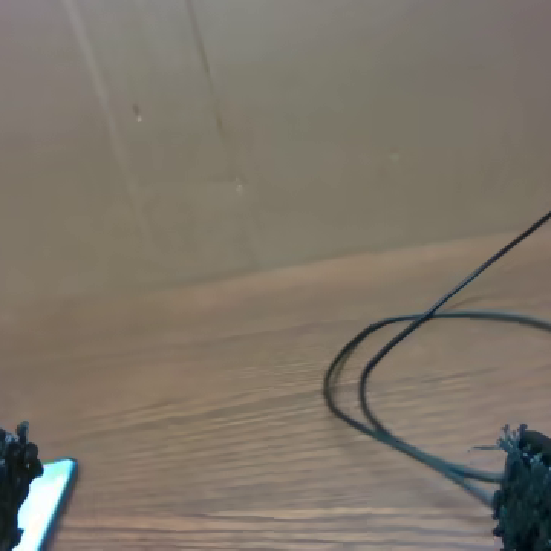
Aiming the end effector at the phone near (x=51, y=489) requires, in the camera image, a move down.
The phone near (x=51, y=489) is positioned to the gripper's left.
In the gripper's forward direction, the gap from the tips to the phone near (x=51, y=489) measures 19.0cm.
